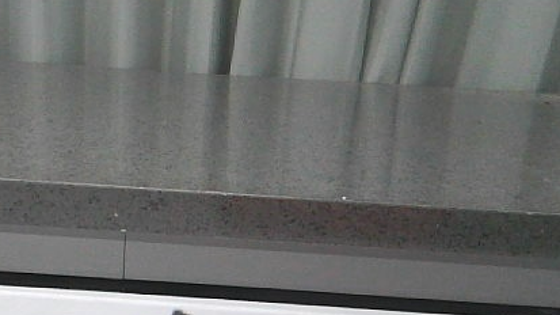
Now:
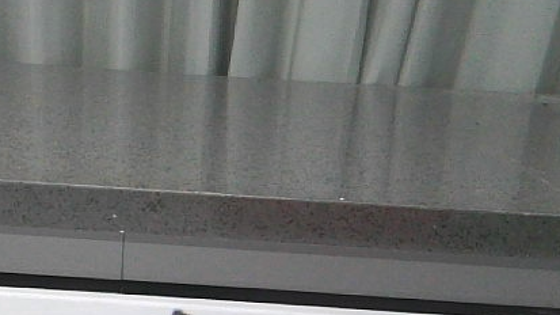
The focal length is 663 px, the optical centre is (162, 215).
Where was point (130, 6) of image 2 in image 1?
[132, 4]
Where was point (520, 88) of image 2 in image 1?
[522, 87]
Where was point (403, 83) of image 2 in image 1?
[404, 82]
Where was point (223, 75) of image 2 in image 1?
[223, 73]
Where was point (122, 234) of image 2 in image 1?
[124, 233]
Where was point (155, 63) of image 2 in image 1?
[156, 61]
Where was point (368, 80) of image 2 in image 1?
[369, 79]
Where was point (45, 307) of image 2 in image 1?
[46, 306]
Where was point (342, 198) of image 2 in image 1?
[344, 197]
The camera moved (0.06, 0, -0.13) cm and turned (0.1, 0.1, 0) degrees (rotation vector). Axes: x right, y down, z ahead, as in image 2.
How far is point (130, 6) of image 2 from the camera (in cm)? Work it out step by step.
Same point in image 1: (132, 4)
Lens distortion: small
Without the rotation = (132, 4) rotated by (-0.1, -0.1, 0) degrees = (131, 5)
Disparity in x = 131 - 130 = 1 px, too small to triangulate
Depth by eye ≈ 110.2 cm
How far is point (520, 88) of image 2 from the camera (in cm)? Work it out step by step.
Same point in image 1: (522, 87)
Lens distortion: small
Without the rotation = (522, 87) rotated by (-0.1, -0.1, 0) degrees = (520, 88)
Disparity in x = 520 - 520 = 0 px, too small to triangulate
Depth by eye ≈ 113.2 cm
